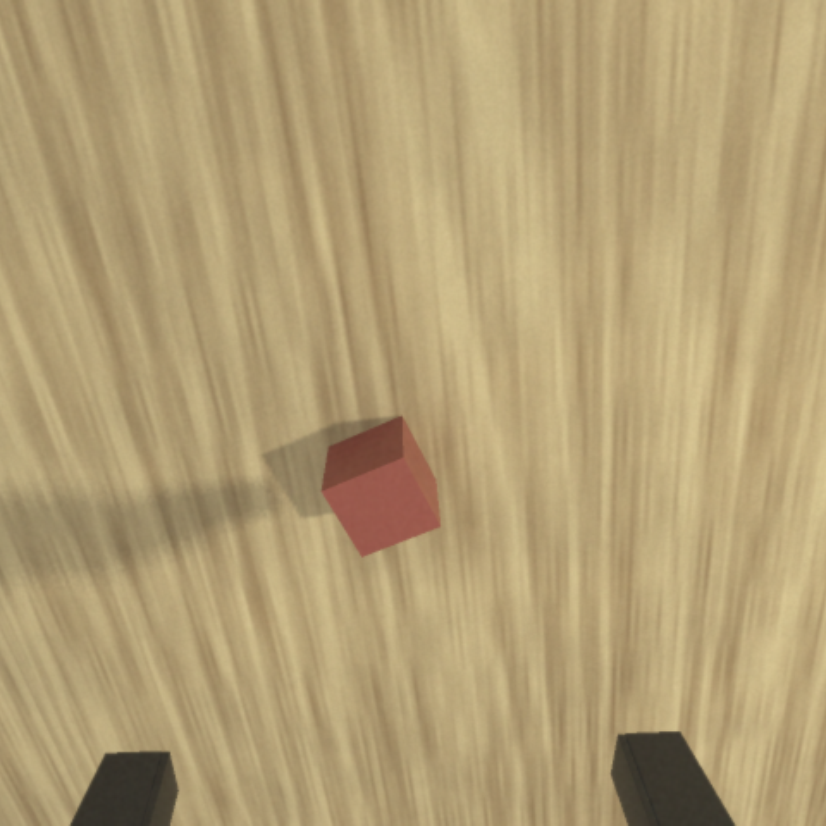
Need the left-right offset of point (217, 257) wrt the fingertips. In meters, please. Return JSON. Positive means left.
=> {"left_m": 0.042}
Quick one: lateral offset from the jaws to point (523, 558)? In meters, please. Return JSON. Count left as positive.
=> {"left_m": -0.044}
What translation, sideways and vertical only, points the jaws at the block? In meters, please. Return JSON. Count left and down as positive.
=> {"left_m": 0.001, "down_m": -0.004}
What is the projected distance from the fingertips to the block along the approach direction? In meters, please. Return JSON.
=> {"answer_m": 0.077}
